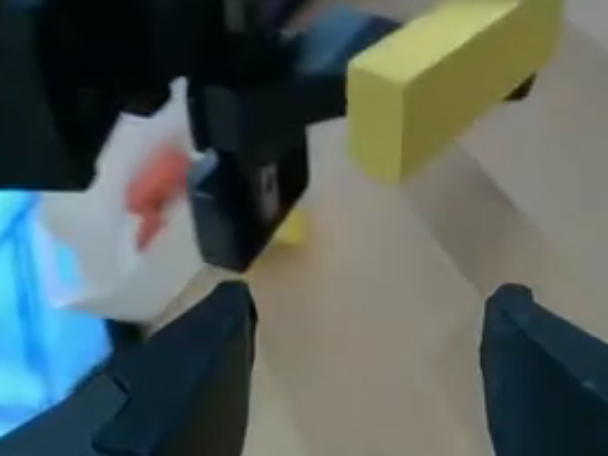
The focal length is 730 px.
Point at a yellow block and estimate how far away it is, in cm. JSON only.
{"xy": [452, 64], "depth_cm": 15.4}
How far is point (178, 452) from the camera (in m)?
0.065
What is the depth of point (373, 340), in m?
0.434
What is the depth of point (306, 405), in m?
0.452
